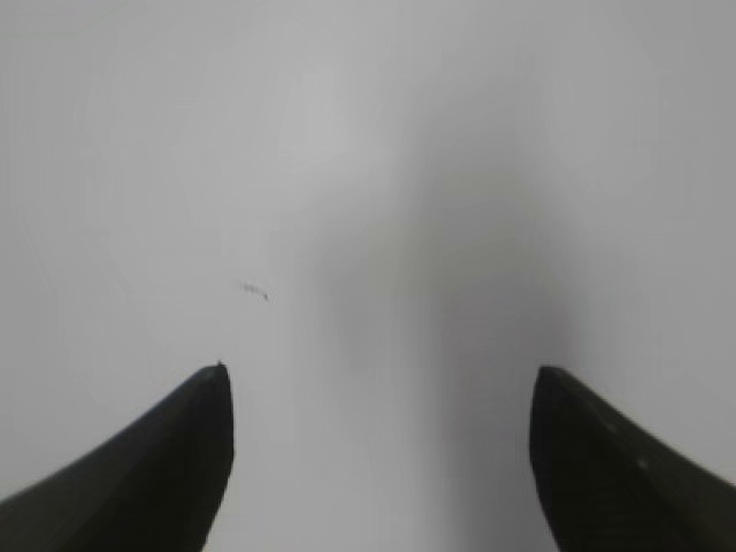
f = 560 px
Along the camera's viewing axis, the point at [152, 33] is 247 millimeters out.
A straight line from the point at [152, 33] to the point at [652, 197] would be 223 millimeters long.
The Euclidean distance from the point at [690, 365] to the point at [136, 296] measures 256 millimeters.
Of the pair the point at [136, 296] and the point at [652, 197], the one farther out is the point at [136, 296].
The estimated depth of the point at [280, 29] from the camera is 240 millimeters.
